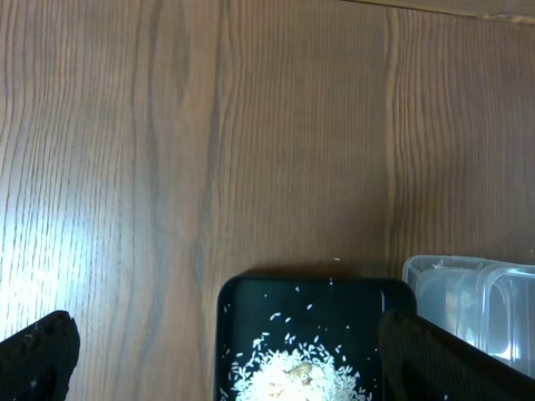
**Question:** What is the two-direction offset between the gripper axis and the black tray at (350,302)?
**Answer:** right by 128 millimetres, down by 183 millimetres

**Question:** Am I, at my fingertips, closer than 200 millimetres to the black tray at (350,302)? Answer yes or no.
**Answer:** no

